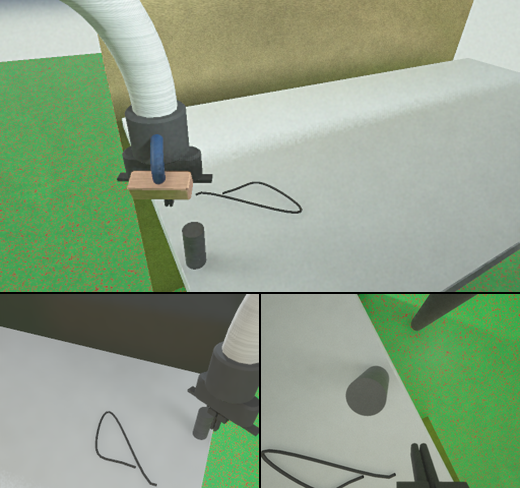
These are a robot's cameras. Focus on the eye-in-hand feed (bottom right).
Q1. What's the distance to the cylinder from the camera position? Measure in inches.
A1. 4.0

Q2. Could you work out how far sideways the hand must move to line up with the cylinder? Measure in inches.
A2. 1.5 left

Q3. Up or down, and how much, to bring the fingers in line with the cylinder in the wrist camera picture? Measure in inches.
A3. 1.6 up

